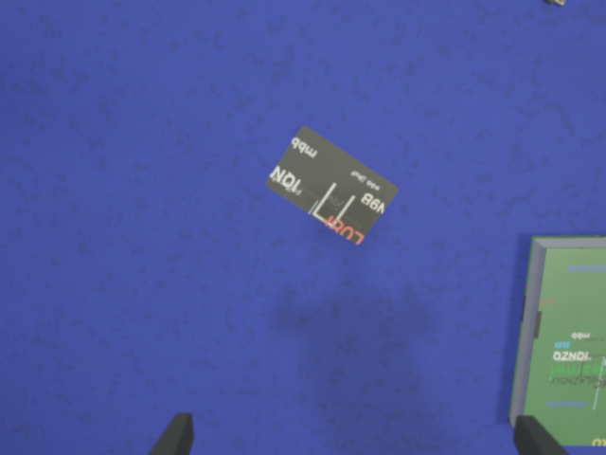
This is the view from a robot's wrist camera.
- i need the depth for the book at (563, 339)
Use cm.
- 38.6 cm
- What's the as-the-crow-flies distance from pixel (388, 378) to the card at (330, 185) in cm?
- 17.5 cm
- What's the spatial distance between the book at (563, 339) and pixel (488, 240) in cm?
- 9.3 cm
